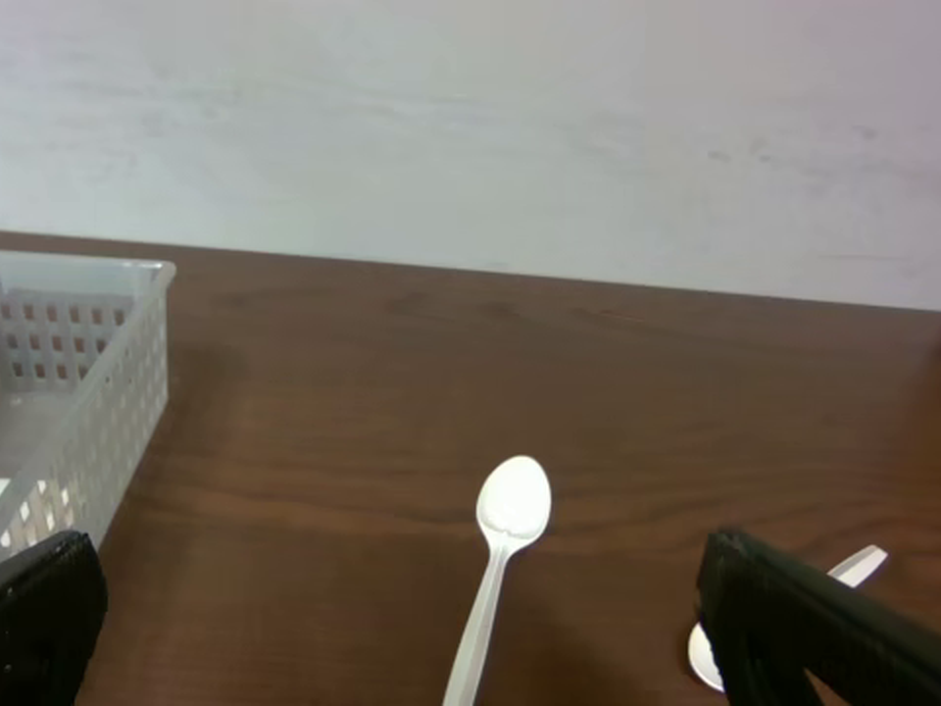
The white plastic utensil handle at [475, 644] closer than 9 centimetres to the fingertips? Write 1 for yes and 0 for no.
0
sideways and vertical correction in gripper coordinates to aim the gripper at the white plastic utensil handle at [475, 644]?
3.7 centimetres right; 16.0 centimetres down.
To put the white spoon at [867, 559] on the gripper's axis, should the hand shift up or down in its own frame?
Down.
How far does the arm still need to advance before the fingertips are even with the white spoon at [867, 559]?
Approx. 18.8 centimetres.
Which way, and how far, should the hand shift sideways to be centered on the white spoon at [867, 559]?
25.3 centimetres right.
